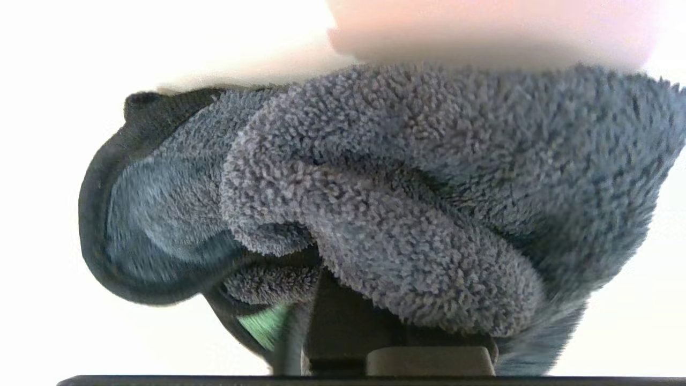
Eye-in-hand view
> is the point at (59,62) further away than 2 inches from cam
Yes
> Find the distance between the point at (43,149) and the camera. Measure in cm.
Around 14 centimeters
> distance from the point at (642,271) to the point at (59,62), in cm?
Around 23 centimeters
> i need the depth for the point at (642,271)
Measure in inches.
Around 5 inches
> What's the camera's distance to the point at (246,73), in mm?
Around 115 millimeters
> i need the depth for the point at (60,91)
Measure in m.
Around 0.13 meters
